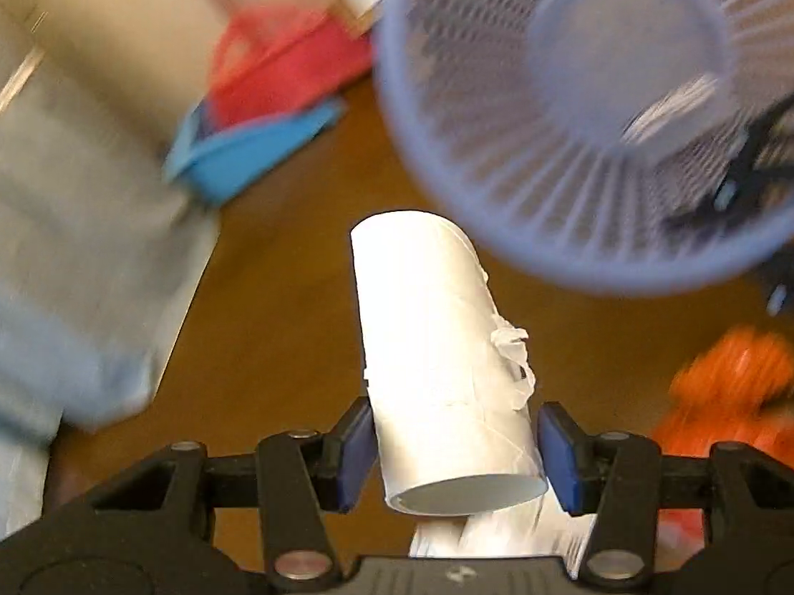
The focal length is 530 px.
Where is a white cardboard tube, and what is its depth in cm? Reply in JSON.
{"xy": [448, 374], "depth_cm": 13.4}
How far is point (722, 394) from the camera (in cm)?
25.1
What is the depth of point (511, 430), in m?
0.131
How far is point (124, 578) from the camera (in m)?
0.051
